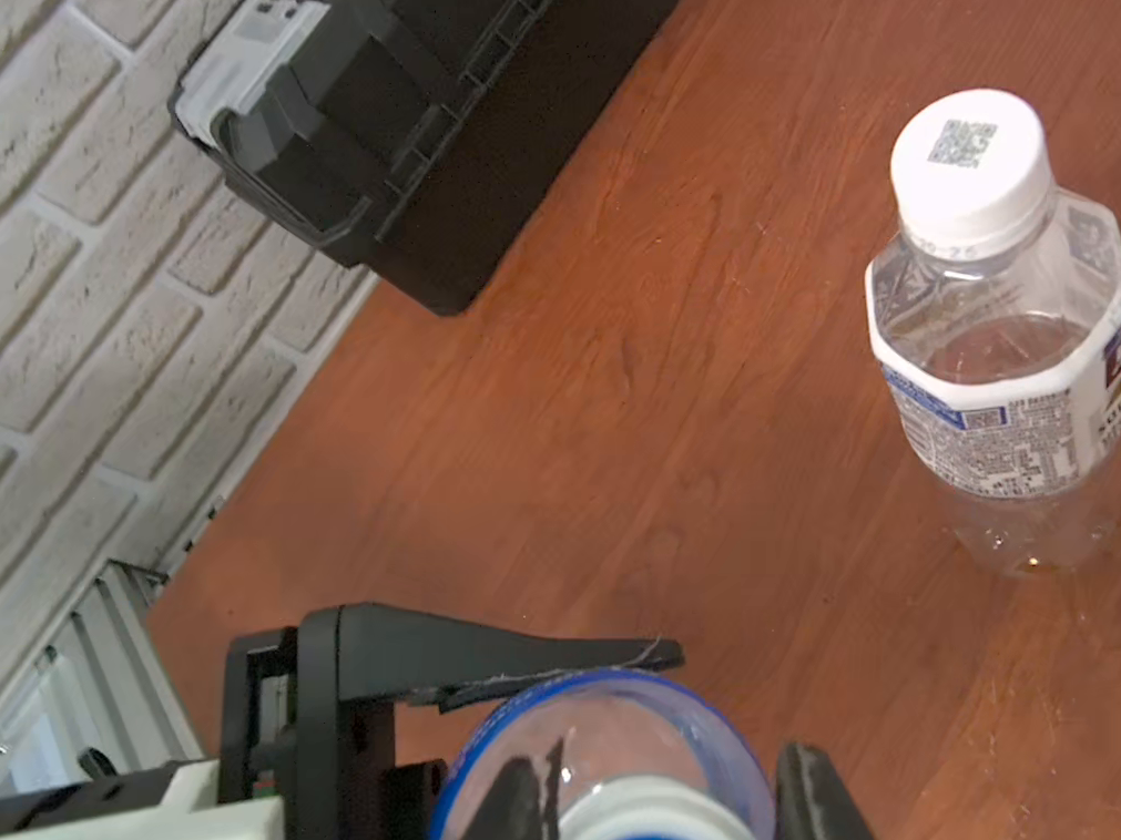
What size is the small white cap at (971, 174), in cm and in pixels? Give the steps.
Actual span ≈ 3.3 cm
Edges: (955, 94), (988, 255)
Apparent span = sqrt((988 - 955)^2 + (255 - 94)^2) = 164 px
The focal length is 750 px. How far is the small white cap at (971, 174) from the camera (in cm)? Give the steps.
Distance = focal length * actual span / apparent span = 750 * 3.3 / 164 = 15.1 cm
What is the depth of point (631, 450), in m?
0.428
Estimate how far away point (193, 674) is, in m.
0.504
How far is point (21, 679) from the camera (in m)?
0.587
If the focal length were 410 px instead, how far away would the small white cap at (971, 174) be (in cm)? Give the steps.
Distance = focal length * actual span / apparent span = 410 * 3.3 / 164 = 8.2 cm
